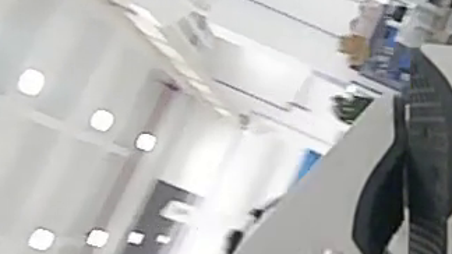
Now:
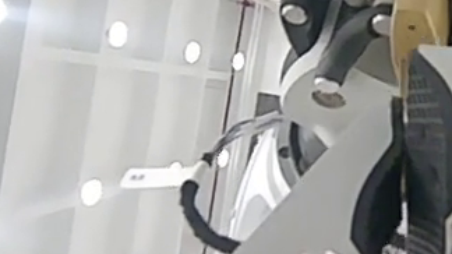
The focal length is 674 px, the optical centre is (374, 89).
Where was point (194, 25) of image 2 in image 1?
[112, 95]
